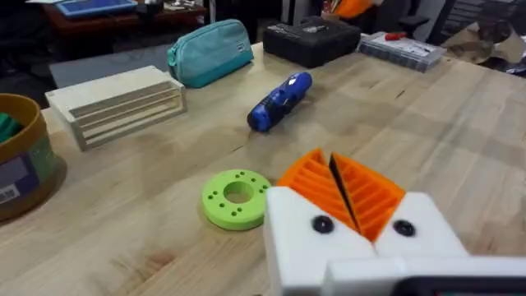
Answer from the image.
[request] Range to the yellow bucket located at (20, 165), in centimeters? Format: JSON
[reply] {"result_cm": 31.6}
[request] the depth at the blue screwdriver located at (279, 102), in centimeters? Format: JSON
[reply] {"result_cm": 51.7}
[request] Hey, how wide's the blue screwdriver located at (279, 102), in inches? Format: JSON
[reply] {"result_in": 2.0}
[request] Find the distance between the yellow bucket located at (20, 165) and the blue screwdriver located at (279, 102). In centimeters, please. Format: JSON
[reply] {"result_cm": 36.4}
